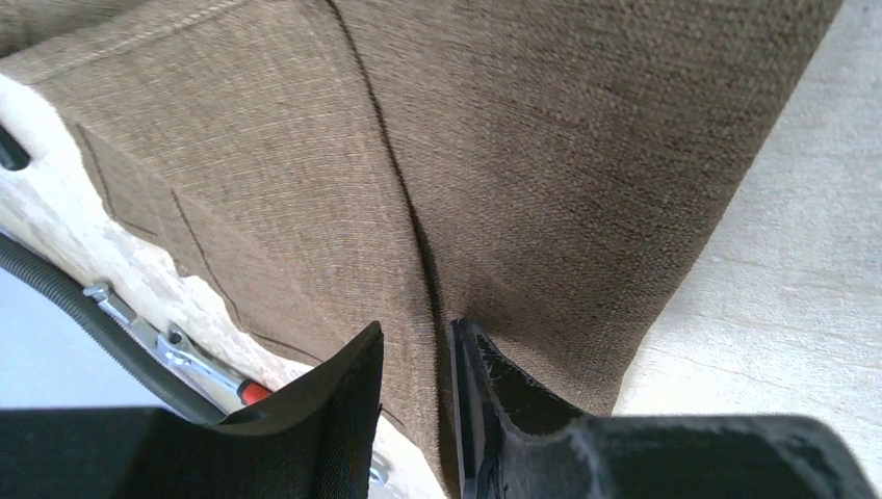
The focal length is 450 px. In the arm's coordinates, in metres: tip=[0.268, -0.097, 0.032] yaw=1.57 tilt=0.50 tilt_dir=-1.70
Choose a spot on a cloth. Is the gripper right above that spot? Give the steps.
Cloth: at (412, 165)
Spot straight below the gripper: (444, 300)
Gap right in the image ≈ -0.011 m
Gap up in the image ≈ 0.050 m
Image right, in the arm's axes = (cos(yaw), sin(yaw)) = (cos(1.57), sin(1.57)) = (0.001, 1.000)
Image up, in the arm's axes = (-sin(yaw), cos(yaw)) = (-1.000, 0.001)
Move = gap right * image right + gap up * image up = -0.011 * (0.001, 1.000) + 0.050 * (-1.000, 0.001) = (-0.050, -0.011) m
New position = tip + move = (0.268, -0.097) + (-0.050, -0.011) = (0.218, -0.108) m
Distance to move = sqrt((-0.050)^2 + (-0.011)^2) = 0.051 m
Lined up (within 0.02 m)? 0.051 >= 0.02, so no
